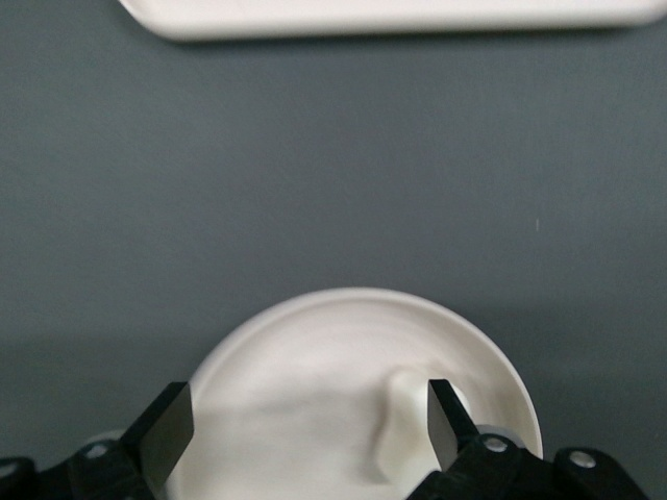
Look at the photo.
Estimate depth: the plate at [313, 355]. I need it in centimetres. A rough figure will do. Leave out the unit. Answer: 23
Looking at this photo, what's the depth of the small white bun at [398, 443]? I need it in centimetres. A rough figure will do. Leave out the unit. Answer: 23
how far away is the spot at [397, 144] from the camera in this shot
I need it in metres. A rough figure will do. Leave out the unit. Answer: 0.23
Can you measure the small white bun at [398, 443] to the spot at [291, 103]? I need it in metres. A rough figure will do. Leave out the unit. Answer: 0.20
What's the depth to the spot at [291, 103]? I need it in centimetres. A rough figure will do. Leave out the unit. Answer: 22
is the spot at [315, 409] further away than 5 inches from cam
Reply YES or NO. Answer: YES
